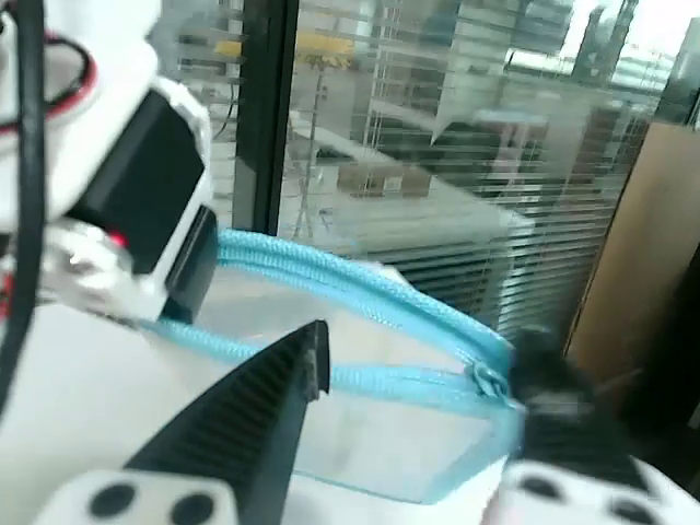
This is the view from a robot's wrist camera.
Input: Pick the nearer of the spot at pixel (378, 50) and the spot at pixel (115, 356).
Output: The spot at pixel (115, 356)
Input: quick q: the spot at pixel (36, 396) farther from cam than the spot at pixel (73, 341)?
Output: No
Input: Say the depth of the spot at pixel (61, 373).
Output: About 43 centimetres
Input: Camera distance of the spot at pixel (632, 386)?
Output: About 134 centimetres
